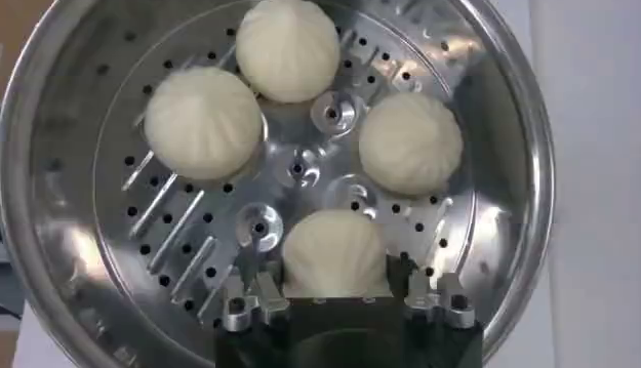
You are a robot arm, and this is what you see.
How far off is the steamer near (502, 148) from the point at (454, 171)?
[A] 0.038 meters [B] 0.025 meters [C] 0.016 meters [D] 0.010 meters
[A]
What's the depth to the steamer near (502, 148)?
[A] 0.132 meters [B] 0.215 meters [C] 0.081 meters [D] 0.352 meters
[B]
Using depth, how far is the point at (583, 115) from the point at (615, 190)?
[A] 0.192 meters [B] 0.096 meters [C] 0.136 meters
[B]
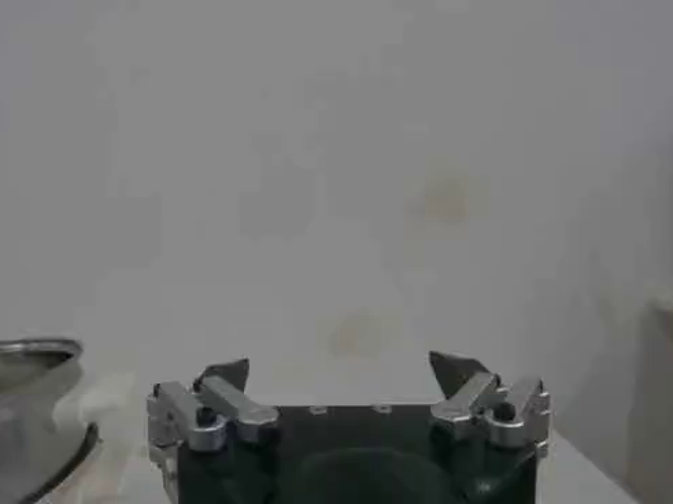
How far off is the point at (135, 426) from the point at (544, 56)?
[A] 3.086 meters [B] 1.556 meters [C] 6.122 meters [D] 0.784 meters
[D]
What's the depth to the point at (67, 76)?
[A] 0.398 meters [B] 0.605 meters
[B]
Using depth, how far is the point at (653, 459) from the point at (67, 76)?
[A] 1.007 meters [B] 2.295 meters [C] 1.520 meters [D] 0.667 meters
[A]
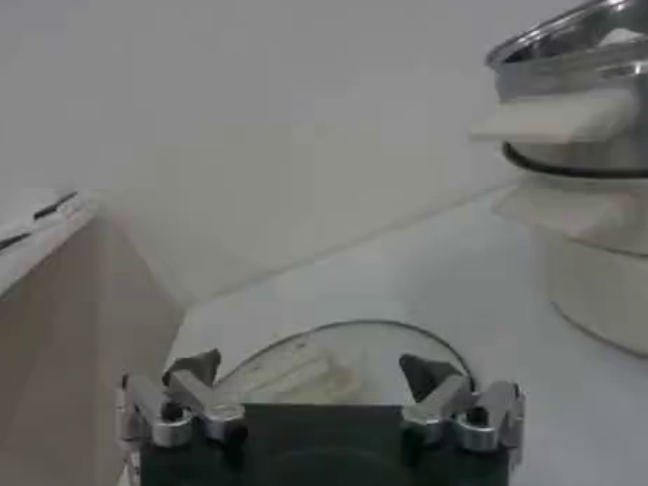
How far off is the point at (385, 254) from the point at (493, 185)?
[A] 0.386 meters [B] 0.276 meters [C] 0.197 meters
[C]
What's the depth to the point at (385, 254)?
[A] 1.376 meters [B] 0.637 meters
[B]
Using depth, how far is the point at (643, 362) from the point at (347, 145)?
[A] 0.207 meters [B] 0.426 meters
[B]
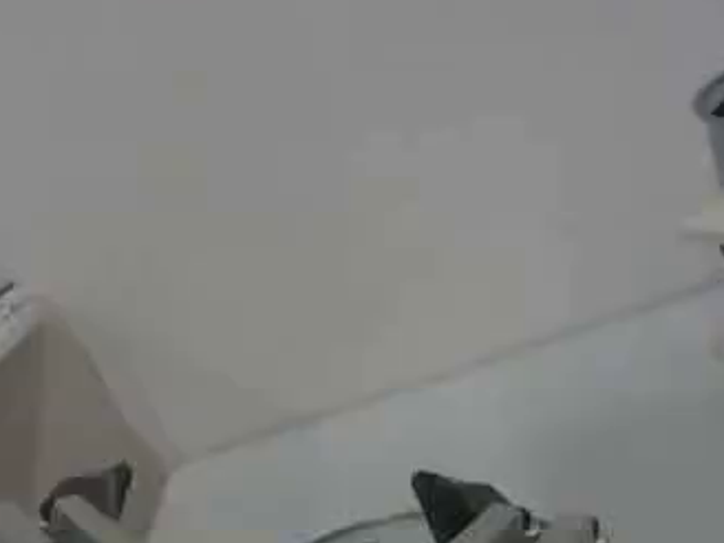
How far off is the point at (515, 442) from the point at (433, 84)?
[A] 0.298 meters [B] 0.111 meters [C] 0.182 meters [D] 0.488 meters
[A]
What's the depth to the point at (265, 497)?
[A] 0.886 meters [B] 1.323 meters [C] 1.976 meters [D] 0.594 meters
[D]
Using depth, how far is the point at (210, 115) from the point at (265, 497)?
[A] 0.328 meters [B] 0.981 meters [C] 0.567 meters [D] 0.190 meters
[A]
